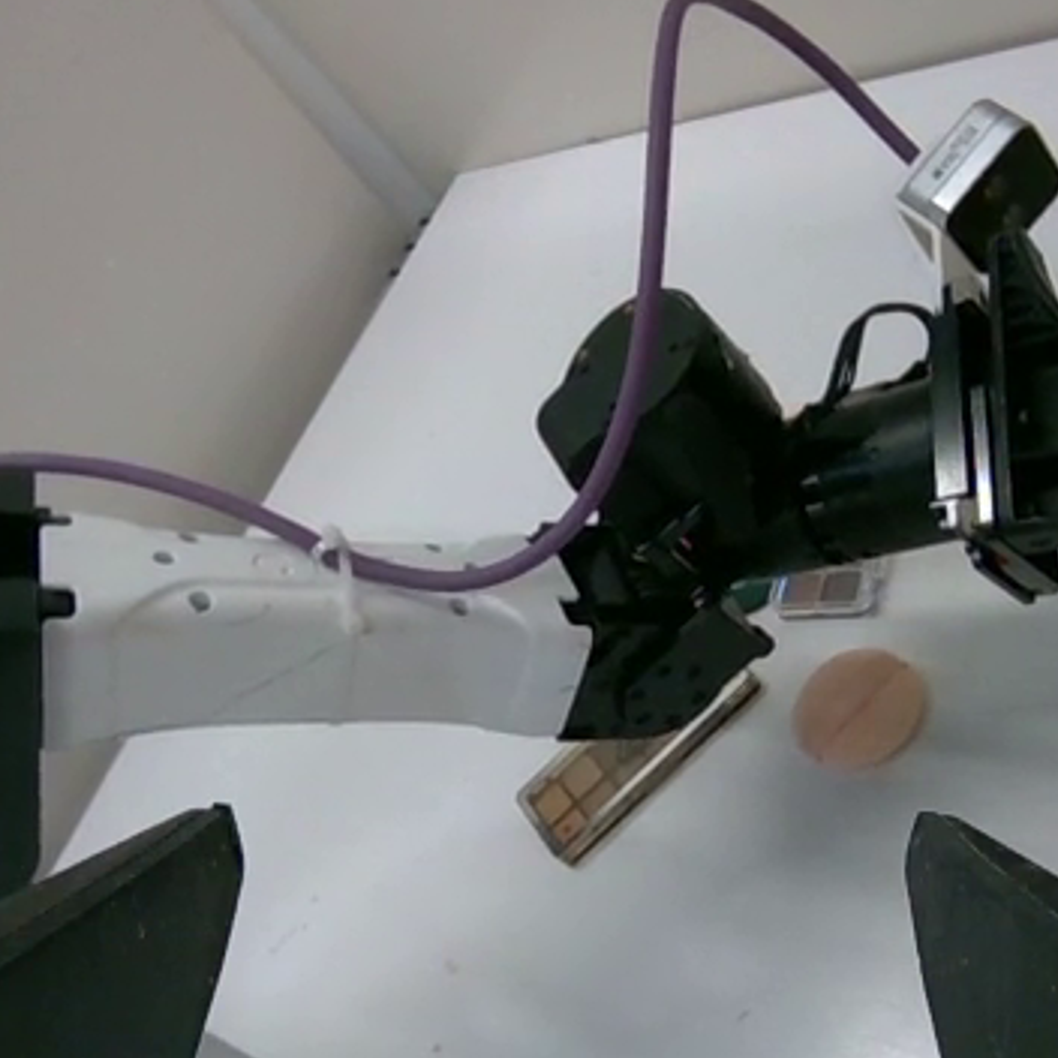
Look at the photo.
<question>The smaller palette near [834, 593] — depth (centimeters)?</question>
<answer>That's 56.1cm.</answer>
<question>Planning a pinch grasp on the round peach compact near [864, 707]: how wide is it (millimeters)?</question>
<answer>My estimate is 58mm.</answer>
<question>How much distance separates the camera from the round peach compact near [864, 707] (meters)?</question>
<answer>Looks like 0.517m.</answer>
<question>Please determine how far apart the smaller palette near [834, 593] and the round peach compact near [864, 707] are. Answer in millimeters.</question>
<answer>Close to 69mm.</answer>
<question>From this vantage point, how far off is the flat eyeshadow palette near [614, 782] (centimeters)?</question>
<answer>Looks like 57.6cm.</answer>
